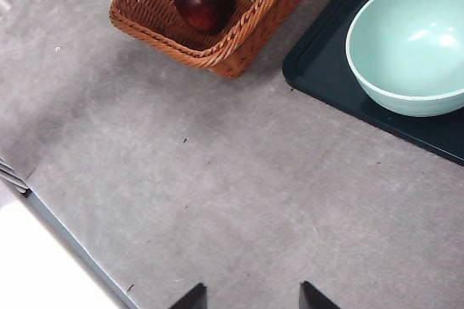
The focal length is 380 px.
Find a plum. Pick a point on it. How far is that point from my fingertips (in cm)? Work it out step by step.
Where the fingertips would meet: pixel (254, 296), depth ≈ 12.3 cm
Plum: pixel (203, 13), depth ≈ 40.8 cm
Forward = object depth − fingertip depth = 40.8 − 12.3 = 28.5 cm
Right of the fingertips ≈ -5.1 cm
Down from the fingertips ≈ -23.1 cm
Straight-line distance = √(forward² + right² + down²) = √(28.5² + (-5.1)² + (-23.1)²) = 37.0 cm
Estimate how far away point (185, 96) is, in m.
0.427
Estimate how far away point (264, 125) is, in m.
0.376
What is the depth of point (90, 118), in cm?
46.9
